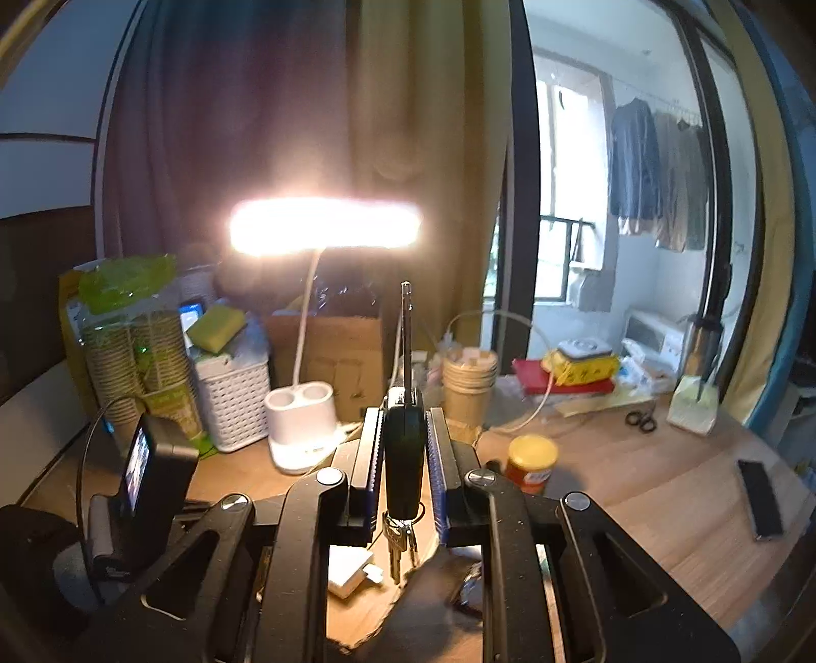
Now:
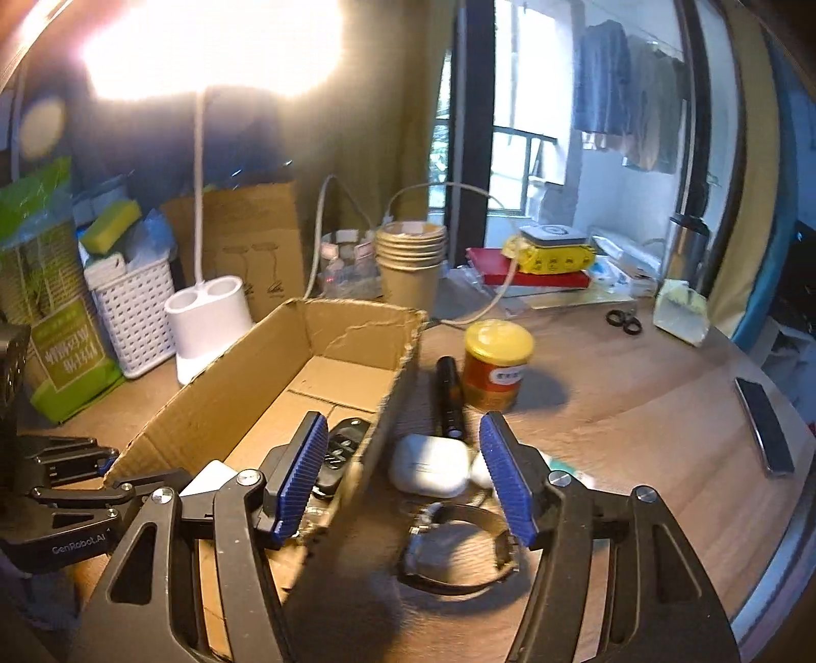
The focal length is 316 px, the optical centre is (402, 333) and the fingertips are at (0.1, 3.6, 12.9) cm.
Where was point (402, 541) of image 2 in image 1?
[456, 586]
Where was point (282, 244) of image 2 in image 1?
[366, 361]
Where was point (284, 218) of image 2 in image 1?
[369, 343]
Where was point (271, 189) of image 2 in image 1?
[361, 321]
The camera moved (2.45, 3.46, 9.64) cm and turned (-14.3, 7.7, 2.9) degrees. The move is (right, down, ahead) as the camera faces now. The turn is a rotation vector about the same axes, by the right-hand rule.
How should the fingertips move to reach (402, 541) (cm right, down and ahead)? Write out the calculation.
Same point in image 1: (456, 586)
Lens distortion: too large to triangulate
Depth by eye ≈ 16.3 cm
Right of the camera ≈ 0.0 cm
Down from the camera ≈ 12.8 cm
Offset = (right, down, depth) - fingertips = (0.0, 12.8, 16.3) - (0.1, 3.6, 12.9) = (-0.1, 9.2, 3.4) cm
Between the fingers? no
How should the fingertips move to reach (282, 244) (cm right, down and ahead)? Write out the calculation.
Same point in image 1: (366, 361)
Lens distortion: too large to triangulate
Depth by eye ≈ 31.3 cm
Right of the camera ≈ -12.9 cm
Down from the camera ≈ -9.7 cm
Offset = (right, down, depth) - fingertips = (-12.9, -9.7, 31.3) - (0.1, 3.6, 12.9) = (-13.0, -13.3, 18.4) cm
Between the fingers? no
